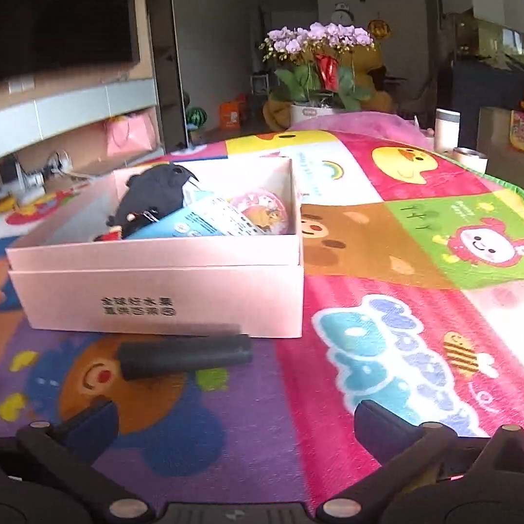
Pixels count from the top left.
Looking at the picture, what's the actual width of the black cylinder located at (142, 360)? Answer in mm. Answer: 18mm.
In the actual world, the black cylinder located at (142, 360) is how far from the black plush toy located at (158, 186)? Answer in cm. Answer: 15.4cm.
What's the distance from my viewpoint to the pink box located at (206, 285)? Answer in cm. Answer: 20.3cm.
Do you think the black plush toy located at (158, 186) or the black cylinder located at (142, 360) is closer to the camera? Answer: The black cylinder.
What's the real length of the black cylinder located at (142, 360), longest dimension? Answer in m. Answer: 0.074m.
